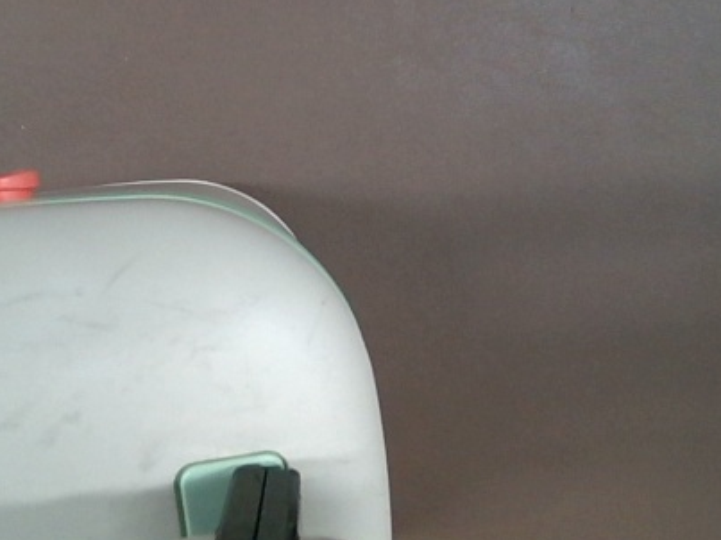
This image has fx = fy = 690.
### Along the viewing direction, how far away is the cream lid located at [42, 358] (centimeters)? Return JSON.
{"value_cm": 15}

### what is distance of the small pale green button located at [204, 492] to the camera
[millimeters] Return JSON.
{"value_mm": 156}

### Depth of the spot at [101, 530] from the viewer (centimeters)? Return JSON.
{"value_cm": 15}

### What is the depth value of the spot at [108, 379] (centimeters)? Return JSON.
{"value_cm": 15}

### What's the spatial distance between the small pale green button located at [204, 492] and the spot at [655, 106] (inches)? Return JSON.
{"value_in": 12}

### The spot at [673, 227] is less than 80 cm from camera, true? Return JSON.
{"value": true}

